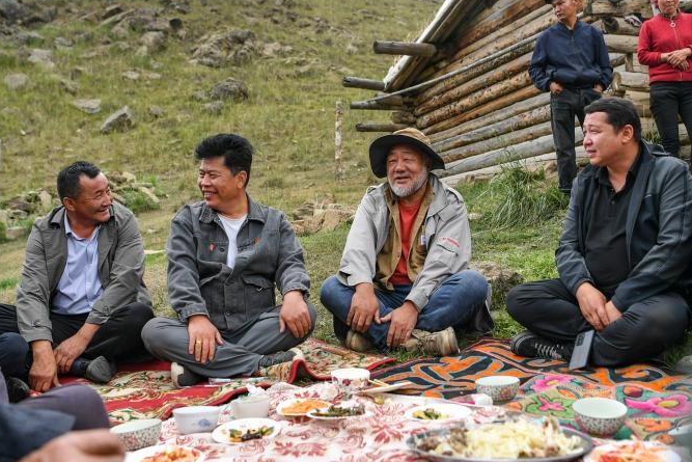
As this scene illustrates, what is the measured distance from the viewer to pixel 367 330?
4.91m

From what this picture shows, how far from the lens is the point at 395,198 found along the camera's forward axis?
5183mm

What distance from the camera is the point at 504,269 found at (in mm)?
5769

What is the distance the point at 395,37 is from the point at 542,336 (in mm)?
37193

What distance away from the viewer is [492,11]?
11211 mm

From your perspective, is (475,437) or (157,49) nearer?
(475,437)

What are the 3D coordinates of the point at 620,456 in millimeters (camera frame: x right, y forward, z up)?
(860, 2188, -704)

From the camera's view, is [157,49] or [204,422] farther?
[157,49]

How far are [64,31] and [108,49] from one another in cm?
379

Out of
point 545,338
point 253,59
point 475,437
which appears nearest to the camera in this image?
point 475,437

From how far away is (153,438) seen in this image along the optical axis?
9.33 ft

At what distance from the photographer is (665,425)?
9.44 ft

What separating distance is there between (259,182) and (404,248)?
14.7 metres

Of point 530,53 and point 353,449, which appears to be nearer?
point 353,449

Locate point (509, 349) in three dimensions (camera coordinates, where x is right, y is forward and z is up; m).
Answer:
(1.05, 4.53, -0.76)

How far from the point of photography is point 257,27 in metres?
39.7

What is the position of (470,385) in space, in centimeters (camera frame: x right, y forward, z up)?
(68, 384, -84)

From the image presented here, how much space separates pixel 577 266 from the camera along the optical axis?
4.31 m

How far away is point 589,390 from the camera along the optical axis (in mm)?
3518

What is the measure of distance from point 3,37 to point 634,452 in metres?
38.7

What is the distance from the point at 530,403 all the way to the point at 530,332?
1.17 m

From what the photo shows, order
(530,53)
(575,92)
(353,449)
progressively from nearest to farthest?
(353,449)
(575,92)
(530,53)

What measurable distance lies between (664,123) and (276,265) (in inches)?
173
